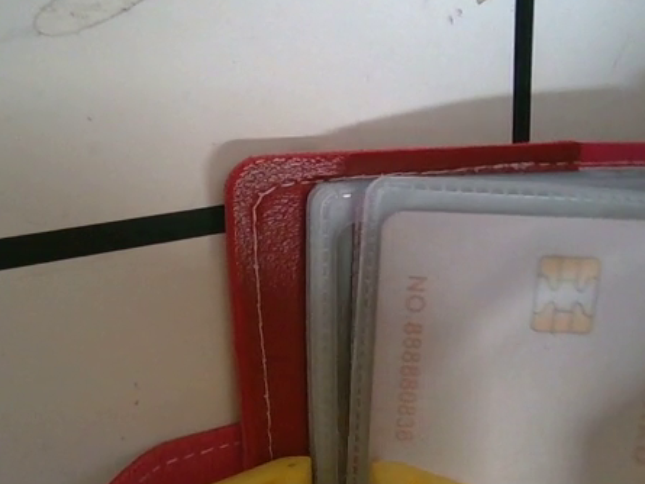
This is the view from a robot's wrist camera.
### Tell me how far it is between pixel [119, 187] and pixel [608, 164]. Report lengths in centimeters. Roughly is fine.
7

### Guess how far pixel [509, 80] is from the lens. Report lengths in centimeters. Roughly is fine.
10

### distance camera pixel [164, 397]
Report lengths in centimeters. Roughly is fine.
8

### Range to pixel [299, 89], in centimeters? Roughly is fine.
8

### how far away is pixel [471, 444] from the camera in this shot
Report lengths in centimeters. Roughly is fine.
9

### What distance is pixel [608, 164] from the camera at, in centimeters? Roughly is fine.
9

